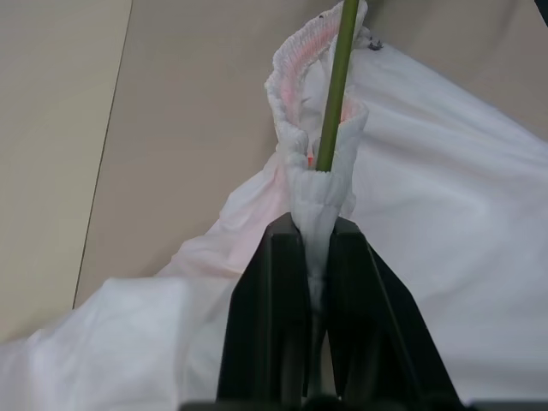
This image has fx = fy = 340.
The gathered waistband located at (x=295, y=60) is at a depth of 12.7cm.
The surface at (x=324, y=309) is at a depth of 7.3cm.
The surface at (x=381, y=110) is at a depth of 23.6cm.
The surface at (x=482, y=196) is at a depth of 21.0cm.
